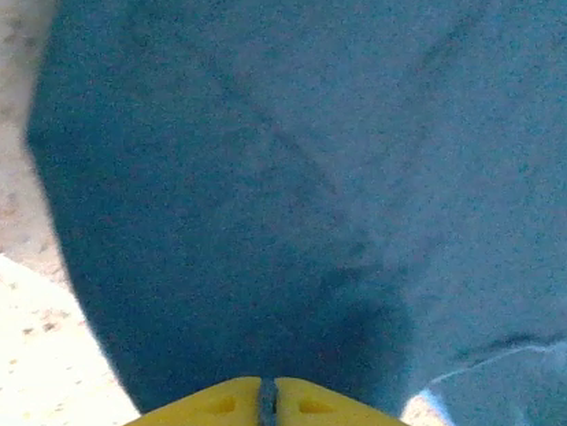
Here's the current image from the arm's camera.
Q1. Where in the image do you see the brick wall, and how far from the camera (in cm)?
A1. The camera can't see the brick wall from here.

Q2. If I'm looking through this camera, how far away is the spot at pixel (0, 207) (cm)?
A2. About 14.2cm

